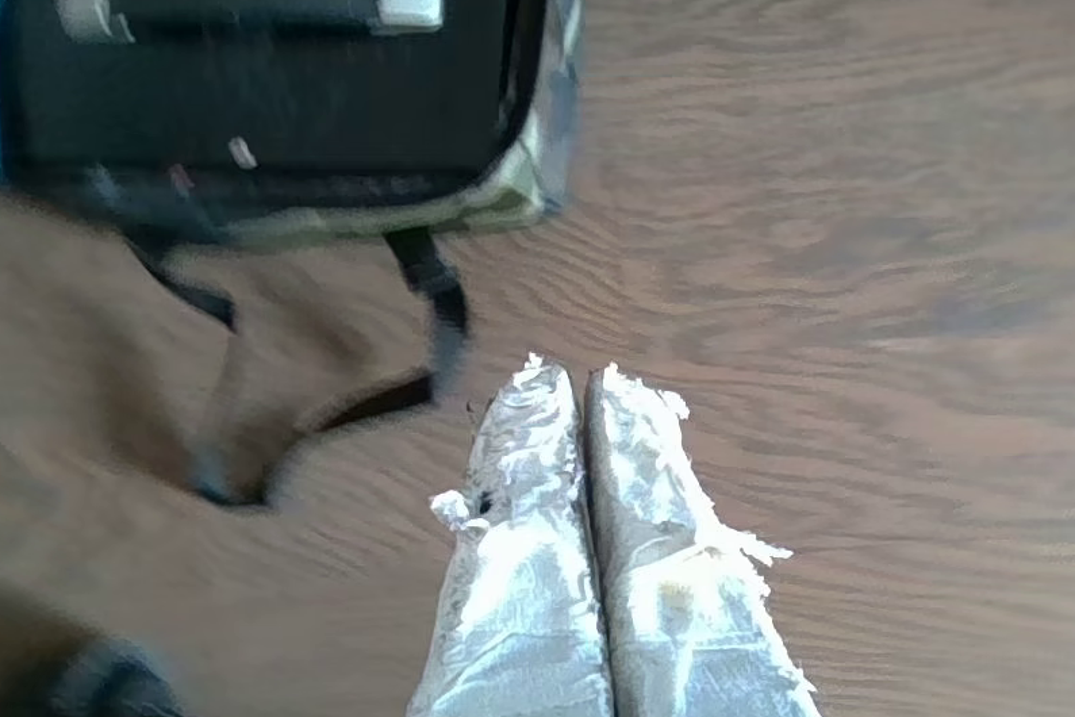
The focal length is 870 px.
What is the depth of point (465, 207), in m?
0.444
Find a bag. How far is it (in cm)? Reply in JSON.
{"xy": [225, 102], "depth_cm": 44.6}
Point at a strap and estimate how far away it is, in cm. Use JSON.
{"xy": [411, 392], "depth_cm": 57.4}
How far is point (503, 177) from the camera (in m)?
0.425
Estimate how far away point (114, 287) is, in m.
0.613
